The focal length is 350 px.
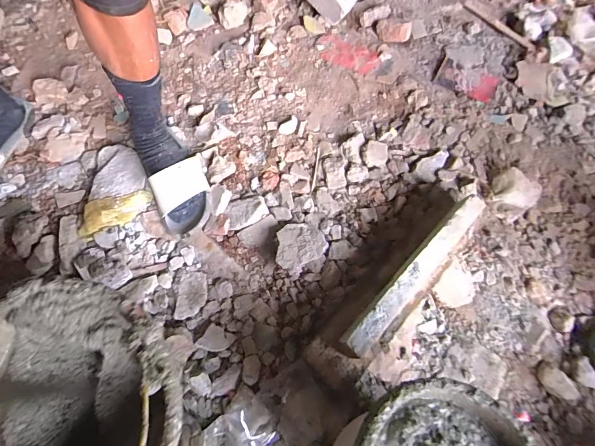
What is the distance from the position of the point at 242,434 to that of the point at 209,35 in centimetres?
92.1

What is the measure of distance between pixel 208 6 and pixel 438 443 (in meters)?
1.087

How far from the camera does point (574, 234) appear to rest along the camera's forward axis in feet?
2.580

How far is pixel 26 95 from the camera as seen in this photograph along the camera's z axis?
2.567ft

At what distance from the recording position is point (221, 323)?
623 mm

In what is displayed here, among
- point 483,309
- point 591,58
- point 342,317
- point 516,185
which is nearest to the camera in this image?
point 342,317

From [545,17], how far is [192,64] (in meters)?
1.021

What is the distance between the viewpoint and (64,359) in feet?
1.568

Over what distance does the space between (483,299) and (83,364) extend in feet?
2.301

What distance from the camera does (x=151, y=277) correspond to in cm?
64.3

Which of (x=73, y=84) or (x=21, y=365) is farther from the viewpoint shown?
(x=73, y=84)

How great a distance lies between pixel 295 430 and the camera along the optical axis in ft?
1.796

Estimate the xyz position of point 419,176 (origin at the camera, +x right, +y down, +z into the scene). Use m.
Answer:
(0.269, -0.103, 0.793)

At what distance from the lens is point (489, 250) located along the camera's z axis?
0.733 m

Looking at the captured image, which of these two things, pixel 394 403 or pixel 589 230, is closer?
pixel 394 403

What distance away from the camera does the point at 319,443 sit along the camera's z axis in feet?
1.777

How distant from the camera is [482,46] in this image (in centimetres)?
100.4

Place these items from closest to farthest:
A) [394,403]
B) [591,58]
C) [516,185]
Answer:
[394,403] → [516,185] → [591,58]

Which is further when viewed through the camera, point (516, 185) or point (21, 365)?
point (516, 185)

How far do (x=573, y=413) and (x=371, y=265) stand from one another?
0.417 m

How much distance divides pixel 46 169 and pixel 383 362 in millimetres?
789

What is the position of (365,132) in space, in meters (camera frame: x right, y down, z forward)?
(0.158, -0.213, 0.830)

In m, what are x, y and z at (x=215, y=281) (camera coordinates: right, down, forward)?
(-0.158, 0.111, 0.654)
